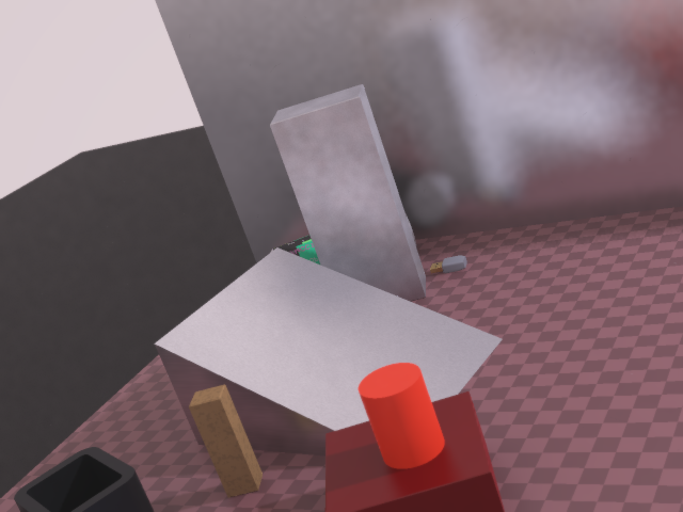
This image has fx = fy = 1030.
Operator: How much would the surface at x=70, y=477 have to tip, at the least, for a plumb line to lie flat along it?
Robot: roughly 0°
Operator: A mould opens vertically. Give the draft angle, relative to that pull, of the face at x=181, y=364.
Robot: roughly 1°
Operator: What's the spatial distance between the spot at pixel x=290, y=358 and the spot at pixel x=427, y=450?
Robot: roughly 7.4 inches
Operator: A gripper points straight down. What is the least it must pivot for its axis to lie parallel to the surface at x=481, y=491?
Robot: roughly 0°
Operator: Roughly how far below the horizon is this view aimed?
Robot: roughly 19°
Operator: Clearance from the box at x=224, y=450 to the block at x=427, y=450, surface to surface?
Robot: roughly 2.6 inches
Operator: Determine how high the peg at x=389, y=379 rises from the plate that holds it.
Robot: roughly 1.9 inches
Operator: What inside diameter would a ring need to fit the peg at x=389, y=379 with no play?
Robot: roughly 1.5 inches
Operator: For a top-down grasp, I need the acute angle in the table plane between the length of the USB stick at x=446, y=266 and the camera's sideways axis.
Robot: roughly 15°
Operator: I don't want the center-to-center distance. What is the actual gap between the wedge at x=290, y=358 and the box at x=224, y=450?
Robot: roughly 1.0 inches
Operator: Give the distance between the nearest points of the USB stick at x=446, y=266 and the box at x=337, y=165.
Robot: roughly 0.2 inches
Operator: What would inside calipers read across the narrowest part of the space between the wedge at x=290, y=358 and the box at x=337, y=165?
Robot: roughly 1.2 inches
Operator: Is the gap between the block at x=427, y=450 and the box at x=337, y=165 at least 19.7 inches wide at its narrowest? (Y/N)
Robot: N
